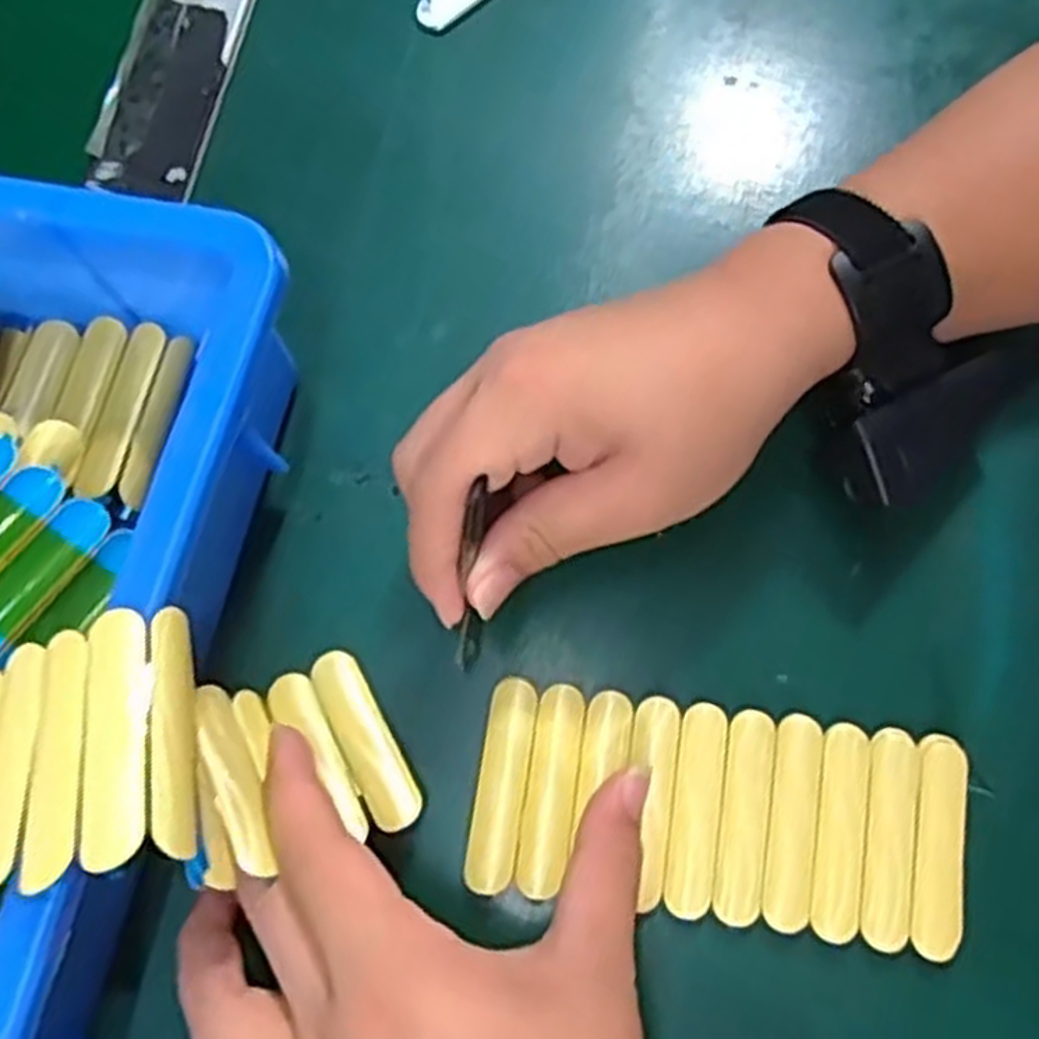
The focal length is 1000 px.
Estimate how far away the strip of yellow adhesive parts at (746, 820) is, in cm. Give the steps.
Opposite edges: (476, 781), (965, 852)
Actual size ≈ 15.8 cm
Size in the image = √((965 − 476)² + (852 − 781)²) = 494 px
Distance = focal length × actual size ÷ size in the image = 1000 × 15.8 ÷ 494 = 32.0 cm
